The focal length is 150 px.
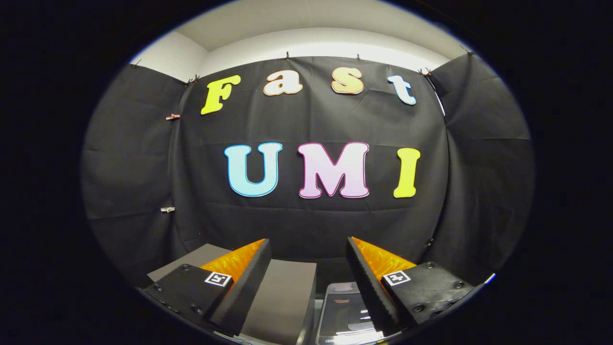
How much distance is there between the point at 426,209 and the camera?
2.046 feet

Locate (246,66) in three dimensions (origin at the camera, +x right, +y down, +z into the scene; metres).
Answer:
(-0.386, -0.747, 0.631)

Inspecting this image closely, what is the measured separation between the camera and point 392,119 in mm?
621

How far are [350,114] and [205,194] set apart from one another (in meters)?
0.832

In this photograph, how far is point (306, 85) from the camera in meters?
0.623

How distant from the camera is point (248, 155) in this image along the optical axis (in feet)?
2.103

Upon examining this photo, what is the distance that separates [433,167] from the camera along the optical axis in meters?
0.620

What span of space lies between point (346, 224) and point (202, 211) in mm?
730

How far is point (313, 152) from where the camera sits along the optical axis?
0.632m

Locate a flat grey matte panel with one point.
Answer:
(282, 297)

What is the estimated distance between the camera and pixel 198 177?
2.128ft

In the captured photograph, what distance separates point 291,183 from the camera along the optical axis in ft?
2.092

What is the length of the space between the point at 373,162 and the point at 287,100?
50.1 centimetres

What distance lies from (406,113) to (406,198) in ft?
1.605

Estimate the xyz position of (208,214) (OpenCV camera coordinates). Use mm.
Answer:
(-534, 238, 648)
